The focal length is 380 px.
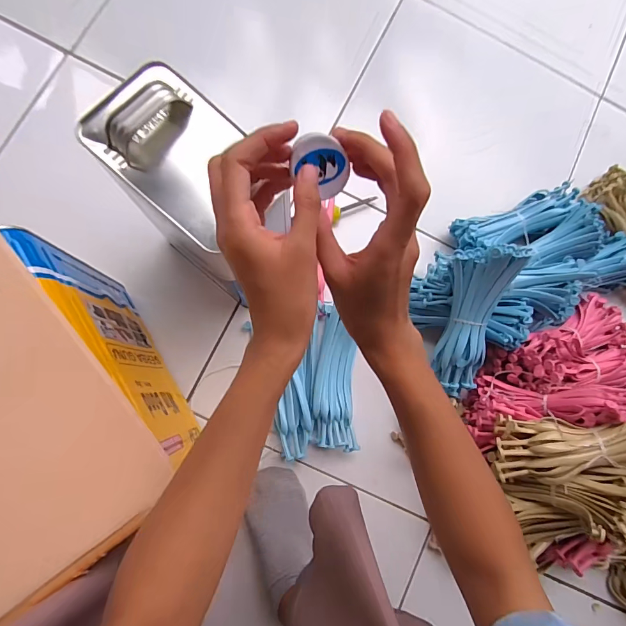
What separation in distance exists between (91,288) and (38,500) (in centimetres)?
21.1

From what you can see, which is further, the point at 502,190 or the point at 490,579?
the point at 502,190

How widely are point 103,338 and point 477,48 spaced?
76.5 centimetres

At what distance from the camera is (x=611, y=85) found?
1.198 metres

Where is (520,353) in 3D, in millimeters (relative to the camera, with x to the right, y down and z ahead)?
(291, 58, 503)

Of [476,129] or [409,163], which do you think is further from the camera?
[476,129]

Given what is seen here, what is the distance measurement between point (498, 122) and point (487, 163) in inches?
2.83

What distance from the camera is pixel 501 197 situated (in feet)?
2.490

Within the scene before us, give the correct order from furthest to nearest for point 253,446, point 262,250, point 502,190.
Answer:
point 502,190 → point 253,446 → point 262,250

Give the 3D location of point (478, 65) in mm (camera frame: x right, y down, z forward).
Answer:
(305, -448, 702)

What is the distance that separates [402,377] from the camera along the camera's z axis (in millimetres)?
263

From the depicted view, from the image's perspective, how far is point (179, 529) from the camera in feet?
0.749

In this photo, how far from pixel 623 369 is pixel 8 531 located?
2.301 feet

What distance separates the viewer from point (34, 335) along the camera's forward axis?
0.371 m

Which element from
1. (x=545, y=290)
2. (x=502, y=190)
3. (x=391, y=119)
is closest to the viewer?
(x=391, y=119)

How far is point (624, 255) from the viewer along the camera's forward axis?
545 mm

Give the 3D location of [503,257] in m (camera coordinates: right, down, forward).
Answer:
(0.227, -0.065, 0.437)

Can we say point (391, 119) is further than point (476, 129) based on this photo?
No

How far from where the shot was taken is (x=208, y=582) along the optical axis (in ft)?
0.769

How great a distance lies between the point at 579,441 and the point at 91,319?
0.535 meters

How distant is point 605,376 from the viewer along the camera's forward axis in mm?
479

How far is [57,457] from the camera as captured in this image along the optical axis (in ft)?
1.256

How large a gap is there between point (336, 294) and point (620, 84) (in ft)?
4.925
